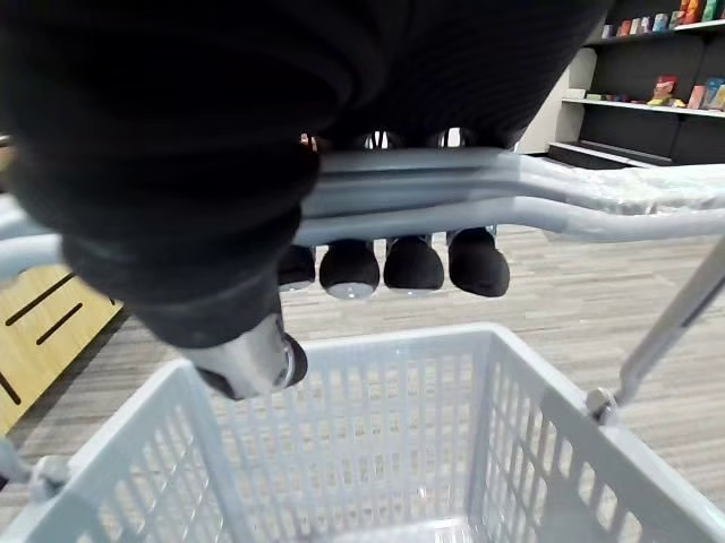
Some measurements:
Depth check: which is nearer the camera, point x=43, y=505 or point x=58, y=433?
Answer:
Point x=43, y=505
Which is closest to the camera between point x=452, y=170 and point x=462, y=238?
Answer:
Point x=452, y=170
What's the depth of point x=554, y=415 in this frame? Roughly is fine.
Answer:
About 193 millimeters
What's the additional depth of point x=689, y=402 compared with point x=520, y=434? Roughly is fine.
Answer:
About 683 millimeters
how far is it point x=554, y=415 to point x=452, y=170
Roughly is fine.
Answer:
About 180 millimeters
